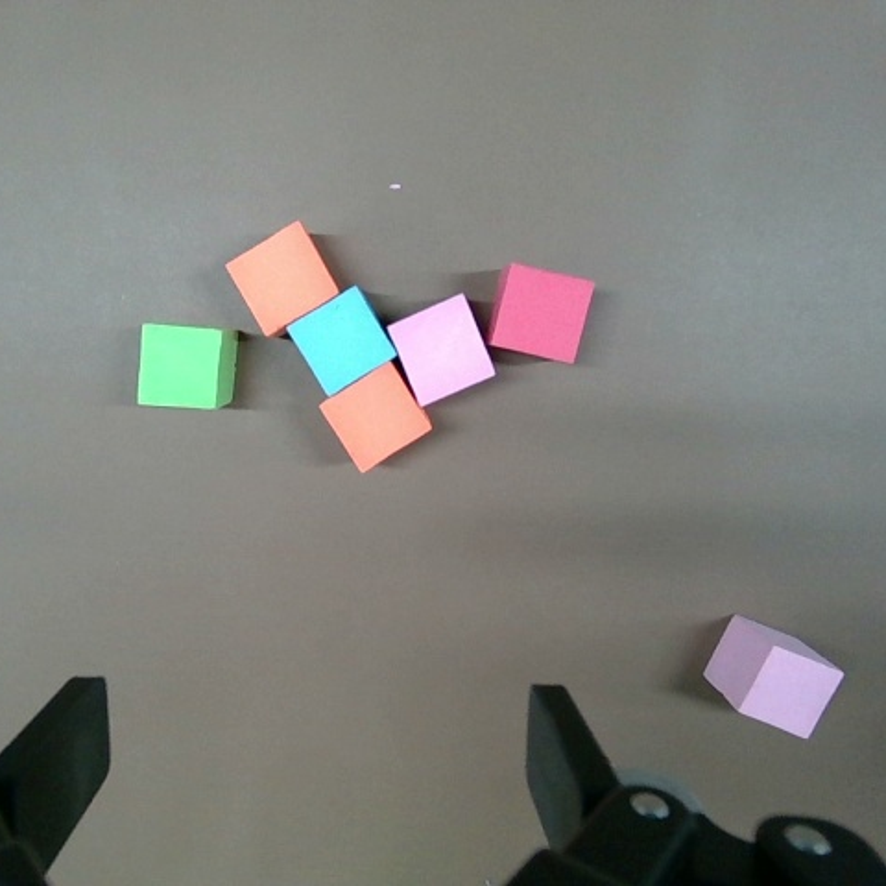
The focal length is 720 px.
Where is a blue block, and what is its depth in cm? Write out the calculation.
Position in the image: (344, 342)
Edges: (321, 307), (363, 375)
Apparent span = √((363 − 321)² + (375 − 307)²) = 80 px
Real span ≈ 5.7 cm
Depth = focal length × real span / apparent span = 720 × 5.7 / 80 = 51.3 cm
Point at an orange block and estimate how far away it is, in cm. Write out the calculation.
Position in the image: (281, 277)
Edges: (247, 302), (319, 258)
Apparent span = √((319 − 247)² + (302 − 258)²) = 84 px
Real span ≈ 6.1 cm
Depth = focal length × real span / apparent span = 720 × 6.1 / 84 = 52.3 cm
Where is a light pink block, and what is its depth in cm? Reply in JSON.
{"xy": [766, 672], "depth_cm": 53.7}
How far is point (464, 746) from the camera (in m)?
0.627
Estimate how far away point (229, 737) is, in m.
0.636
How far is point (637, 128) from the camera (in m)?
0.542
